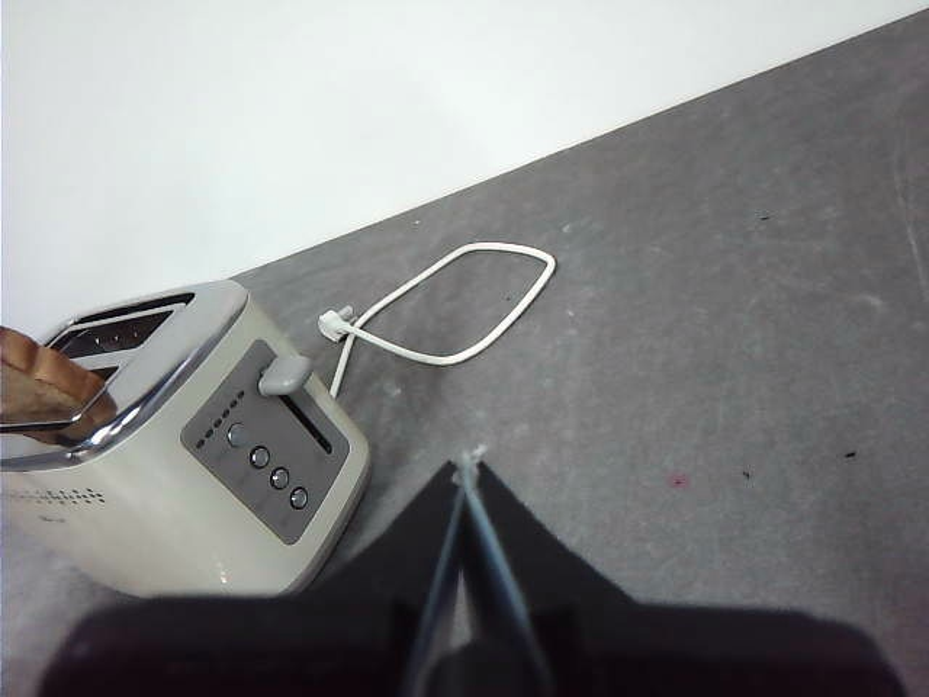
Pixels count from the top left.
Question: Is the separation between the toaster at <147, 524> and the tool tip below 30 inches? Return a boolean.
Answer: true

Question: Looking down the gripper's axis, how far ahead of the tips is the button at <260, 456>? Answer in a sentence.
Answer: Along where the gripper points, the separation between its tips and the button at <260, 456> is 0.228 meters.

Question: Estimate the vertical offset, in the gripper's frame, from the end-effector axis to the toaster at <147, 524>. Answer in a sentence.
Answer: The TCP, moving up or down in the gripper frame to center on the toaster at <147, 524>, needs to go 0.153 meters down.

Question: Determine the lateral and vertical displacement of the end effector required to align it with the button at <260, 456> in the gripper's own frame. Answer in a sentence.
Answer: The sideways and vertical offset from the gripper's axis to the button at <260, 456> is 0.129 meters to the left and 0.132 meters down.

